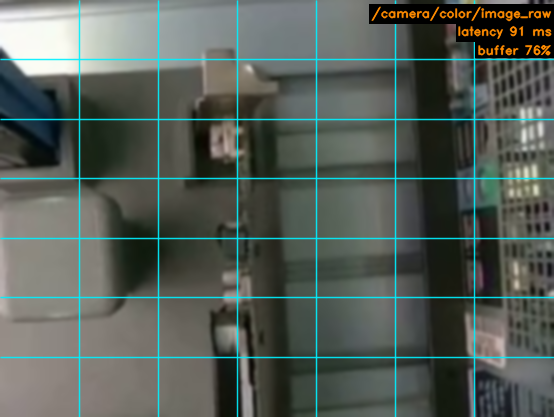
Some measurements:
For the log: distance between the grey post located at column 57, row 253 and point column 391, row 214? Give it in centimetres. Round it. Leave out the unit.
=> 18
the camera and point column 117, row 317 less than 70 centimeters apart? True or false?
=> True
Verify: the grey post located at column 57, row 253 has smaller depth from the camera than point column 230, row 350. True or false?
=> True
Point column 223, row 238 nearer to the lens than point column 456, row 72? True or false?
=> True
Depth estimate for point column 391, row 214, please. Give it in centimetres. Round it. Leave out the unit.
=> 32
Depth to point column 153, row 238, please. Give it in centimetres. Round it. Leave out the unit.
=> 31
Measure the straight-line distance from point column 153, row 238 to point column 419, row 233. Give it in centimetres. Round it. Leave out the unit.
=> 11
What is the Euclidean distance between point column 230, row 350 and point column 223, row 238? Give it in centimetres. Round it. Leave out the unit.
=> 4
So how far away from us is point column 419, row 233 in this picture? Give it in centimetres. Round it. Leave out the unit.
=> 32
